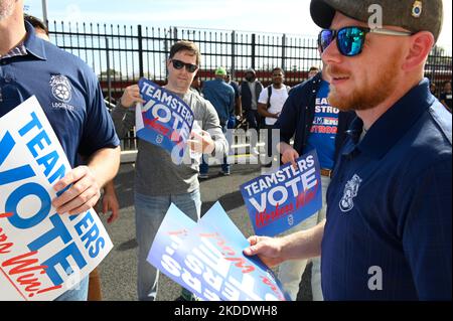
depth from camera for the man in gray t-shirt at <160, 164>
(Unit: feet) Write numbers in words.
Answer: ten feet
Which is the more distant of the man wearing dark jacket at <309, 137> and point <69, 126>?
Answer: the man wearing dark jacket at <309, 137>
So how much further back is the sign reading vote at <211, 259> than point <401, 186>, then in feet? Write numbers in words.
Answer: one foot
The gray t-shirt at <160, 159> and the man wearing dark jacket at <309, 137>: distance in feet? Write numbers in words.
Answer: three feet
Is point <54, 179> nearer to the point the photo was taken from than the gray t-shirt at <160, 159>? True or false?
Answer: true
